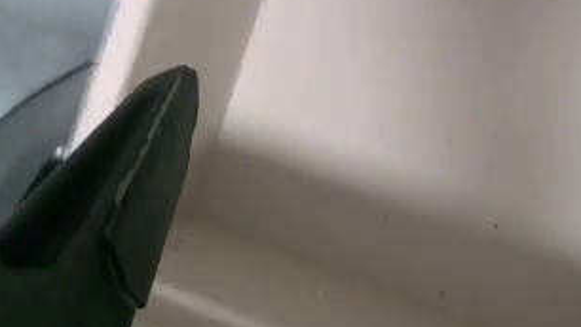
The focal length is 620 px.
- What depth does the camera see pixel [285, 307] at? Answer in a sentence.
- From the viewpoint of this photo, pixel [285, 307] is 334 millimetres away.
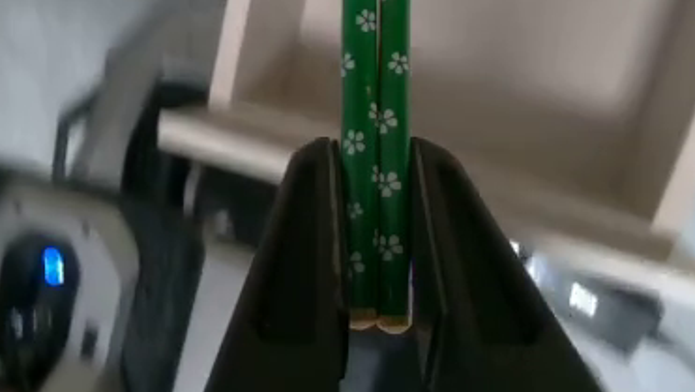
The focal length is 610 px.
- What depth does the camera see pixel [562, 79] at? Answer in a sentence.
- From the viewpoint of this photo, pixel [562, 79] is 533 millimetres away.
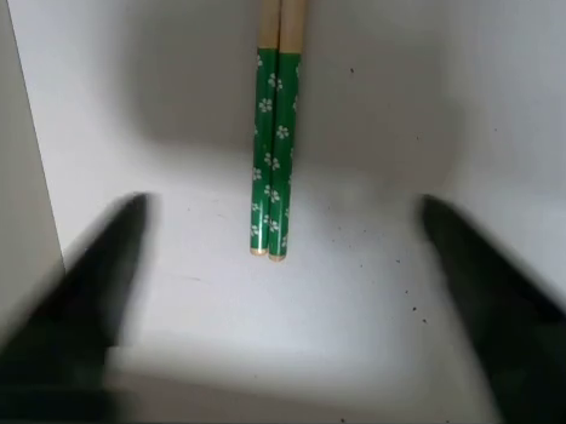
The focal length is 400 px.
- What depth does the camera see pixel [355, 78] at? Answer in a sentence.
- From the viewpoint of this photo, pixel [355, 78] is 128 millimetres away.
